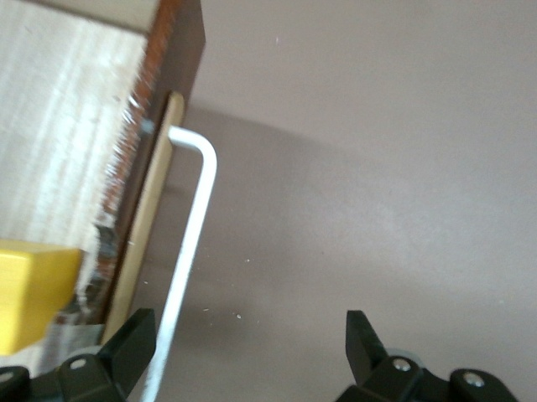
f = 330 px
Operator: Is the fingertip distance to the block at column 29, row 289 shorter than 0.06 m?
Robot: No
